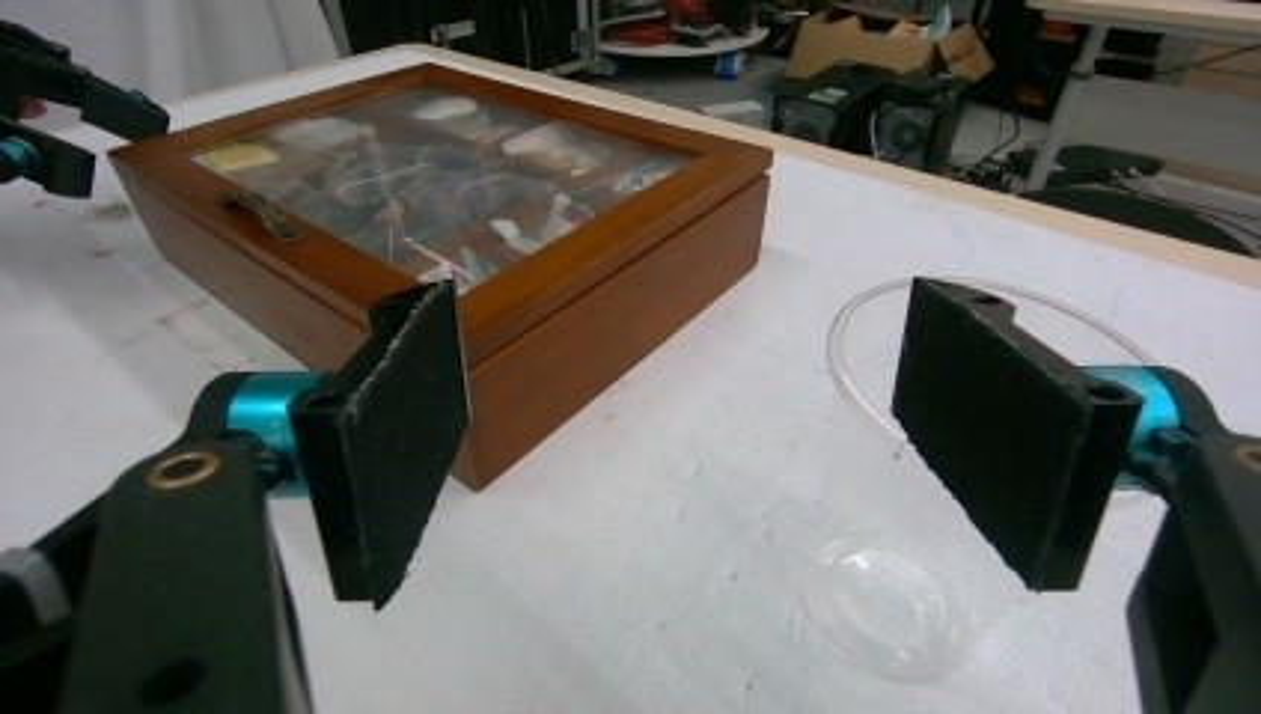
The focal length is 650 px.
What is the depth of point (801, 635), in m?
0.186
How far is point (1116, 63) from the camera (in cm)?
216.7
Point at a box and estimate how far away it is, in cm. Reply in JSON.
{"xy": [863, 37], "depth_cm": 224.5}
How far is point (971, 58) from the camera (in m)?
2.251
